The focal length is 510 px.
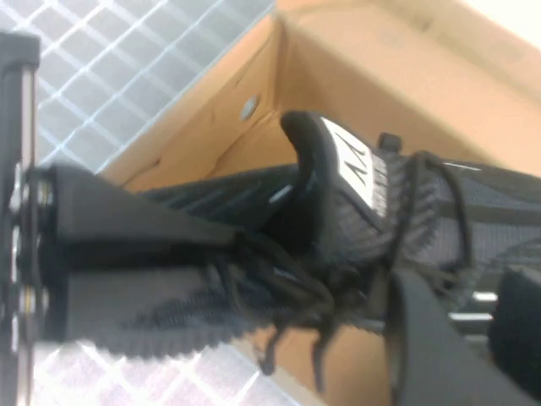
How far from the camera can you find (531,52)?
0.504m

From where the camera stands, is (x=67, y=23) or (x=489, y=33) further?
(x=67, y=23)

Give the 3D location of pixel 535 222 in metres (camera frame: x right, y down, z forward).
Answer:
(0.108, 0.005, 0.203)

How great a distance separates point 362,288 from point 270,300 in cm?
3.4

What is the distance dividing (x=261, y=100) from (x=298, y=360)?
24.4 cm

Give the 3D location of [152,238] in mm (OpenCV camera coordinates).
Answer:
(-36, 9, 165)

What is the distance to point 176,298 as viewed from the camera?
17.4cm

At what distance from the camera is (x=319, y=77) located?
43.5cm

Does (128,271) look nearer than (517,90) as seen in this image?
Yes

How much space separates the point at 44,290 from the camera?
0.148 meters

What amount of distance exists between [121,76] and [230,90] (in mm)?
182

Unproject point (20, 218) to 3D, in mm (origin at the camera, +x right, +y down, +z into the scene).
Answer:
(-71, 3, 151)

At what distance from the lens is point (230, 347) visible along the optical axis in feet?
1.432

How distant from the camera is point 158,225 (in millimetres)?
167

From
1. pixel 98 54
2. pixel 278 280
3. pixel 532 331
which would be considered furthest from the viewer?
pixel 98 54

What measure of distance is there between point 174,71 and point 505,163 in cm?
34.1

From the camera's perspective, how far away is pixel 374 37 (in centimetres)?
44.8

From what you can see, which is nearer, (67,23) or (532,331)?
(532,331)

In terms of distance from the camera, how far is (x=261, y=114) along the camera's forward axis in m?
0.515

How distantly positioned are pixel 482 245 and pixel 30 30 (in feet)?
1.775

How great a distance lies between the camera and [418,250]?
7.33 inches

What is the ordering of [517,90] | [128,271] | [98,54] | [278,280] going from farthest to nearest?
1. [98,54]
2. [517,90]
3. [278,280]
4. [128,271]

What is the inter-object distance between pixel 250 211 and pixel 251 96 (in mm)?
278
